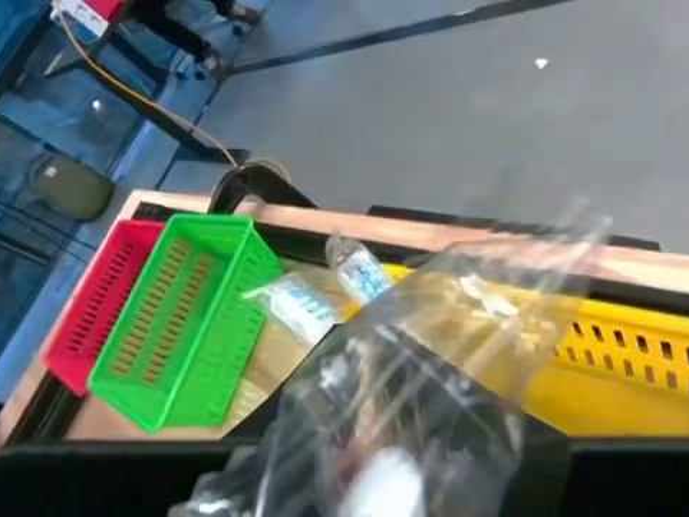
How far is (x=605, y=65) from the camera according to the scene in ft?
4.302

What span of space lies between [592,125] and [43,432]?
4.431 ft

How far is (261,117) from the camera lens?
2.369 meters

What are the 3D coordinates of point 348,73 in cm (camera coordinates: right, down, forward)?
(1.4, -82.5, 207.3)

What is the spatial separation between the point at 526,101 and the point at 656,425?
1.415m

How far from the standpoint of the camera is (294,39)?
8.442 ft

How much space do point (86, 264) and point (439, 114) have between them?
7.820 ft

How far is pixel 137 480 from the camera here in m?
0.034

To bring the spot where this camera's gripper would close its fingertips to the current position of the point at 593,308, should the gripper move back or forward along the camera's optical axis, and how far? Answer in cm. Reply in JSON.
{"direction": "forward", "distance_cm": 5.6}

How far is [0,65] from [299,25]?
192.8 cm

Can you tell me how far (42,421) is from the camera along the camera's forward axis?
45.9cm

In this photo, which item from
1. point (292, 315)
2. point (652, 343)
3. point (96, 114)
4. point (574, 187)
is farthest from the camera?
point (96, 114)

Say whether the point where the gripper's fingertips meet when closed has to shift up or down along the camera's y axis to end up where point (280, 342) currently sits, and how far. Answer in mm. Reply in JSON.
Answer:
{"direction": "down", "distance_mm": 41}

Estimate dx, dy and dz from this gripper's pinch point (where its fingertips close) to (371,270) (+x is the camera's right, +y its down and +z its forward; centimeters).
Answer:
(0.6, -1.3, 10.0)

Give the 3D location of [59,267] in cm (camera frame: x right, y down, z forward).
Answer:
(-198.1, 6.4, 311.3)

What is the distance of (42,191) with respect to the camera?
2823 millimetres

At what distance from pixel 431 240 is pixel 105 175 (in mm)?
3508

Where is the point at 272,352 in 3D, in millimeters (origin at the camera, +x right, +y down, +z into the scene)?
(-52, 66, 327)

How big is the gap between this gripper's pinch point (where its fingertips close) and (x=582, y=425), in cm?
13.4

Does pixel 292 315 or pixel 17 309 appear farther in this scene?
pixel 17 309

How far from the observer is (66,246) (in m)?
3.186

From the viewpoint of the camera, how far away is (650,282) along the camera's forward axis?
199mm

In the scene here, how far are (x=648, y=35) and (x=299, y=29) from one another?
1.848 metres

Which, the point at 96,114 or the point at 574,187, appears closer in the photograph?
the point at 574,187

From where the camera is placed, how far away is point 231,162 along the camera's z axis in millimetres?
2306

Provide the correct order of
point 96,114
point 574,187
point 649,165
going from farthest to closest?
1. point 96,114
2. point 574,187
3. point 649,165

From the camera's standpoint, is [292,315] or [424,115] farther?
[424,115]
